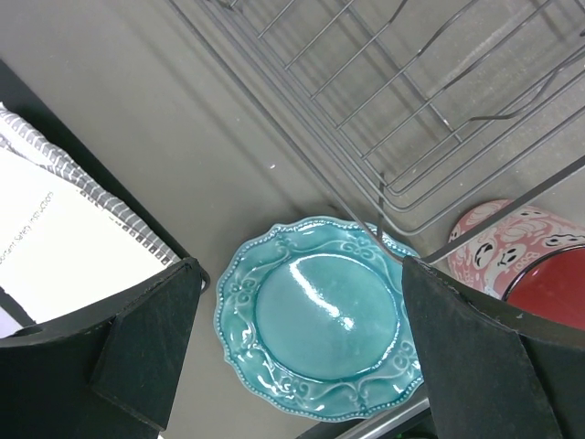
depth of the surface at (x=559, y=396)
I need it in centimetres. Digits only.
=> 6
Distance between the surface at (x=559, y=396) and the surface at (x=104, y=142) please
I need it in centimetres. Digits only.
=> 36
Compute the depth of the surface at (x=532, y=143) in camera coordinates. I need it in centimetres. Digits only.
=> 28
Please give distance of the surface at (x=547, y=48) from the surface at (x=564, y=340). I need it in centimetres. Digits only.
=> 28
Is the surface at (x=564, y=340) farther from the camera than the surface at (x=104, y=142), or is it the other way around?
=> surface at (x=104, y=142)
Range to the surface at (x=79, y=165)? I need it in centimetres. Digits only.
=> 34
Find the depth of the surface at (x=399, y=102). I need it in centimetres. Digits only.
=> 28
